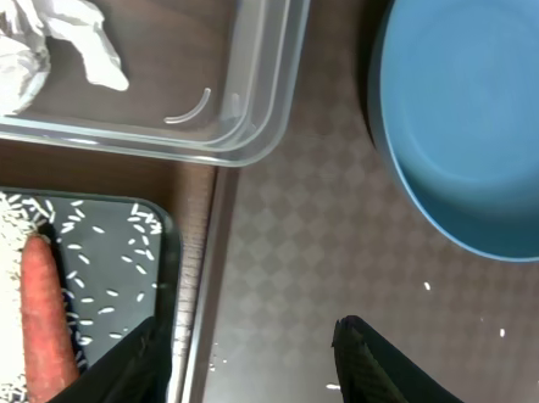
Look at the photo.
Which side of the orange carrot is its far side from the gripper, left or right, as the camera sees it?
left
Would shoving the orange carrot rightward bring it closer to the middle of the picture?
yes
